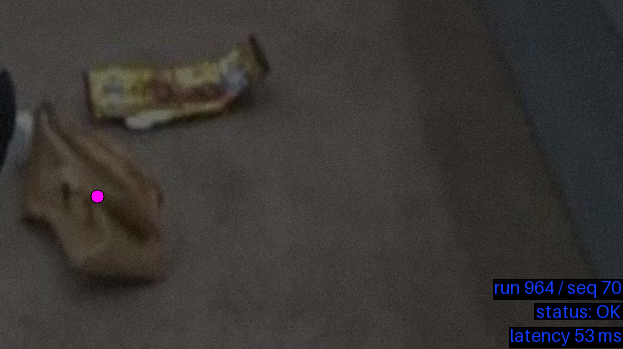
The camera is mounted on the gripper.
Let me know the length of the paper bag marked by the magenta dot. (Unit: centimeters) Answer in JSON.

{"result_cm": 16.5}

